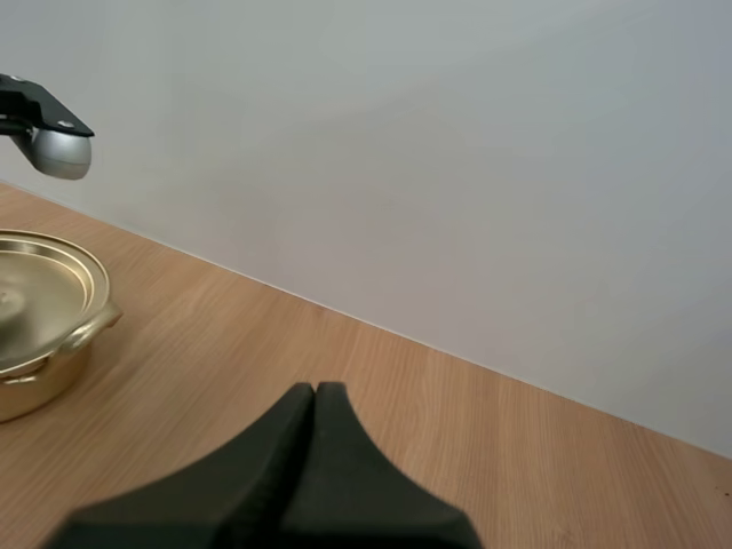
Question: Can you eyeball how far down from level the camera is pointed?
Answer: 34 degrees

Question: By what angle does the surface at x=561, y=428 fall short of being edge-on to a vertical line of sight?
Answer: 90 degrees

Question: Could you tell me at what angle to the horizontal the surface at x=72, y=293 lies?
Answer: 4 degrees

